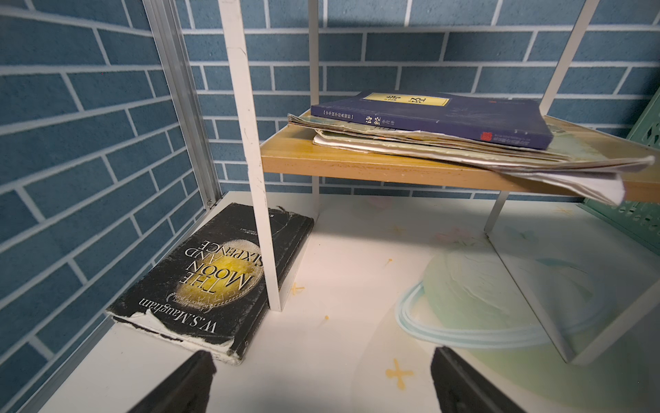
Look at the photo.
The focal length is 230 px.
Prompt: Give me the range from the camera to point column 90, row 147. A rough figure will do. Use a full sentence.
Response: The distance between the lens and point column 90, row 147 is 28 cm.

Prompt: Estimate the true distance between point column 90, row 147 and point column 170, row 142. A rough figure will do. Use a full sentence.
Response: The segment joining point column 90, row 147 and point column 170, row 142 has a length of 13 cm.

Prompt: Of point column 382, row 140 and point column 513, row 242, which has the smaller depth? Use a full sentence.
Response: Of point column 513, row 242 and point column 382, row 140, the one nearer the lens is point column 382, row 140.

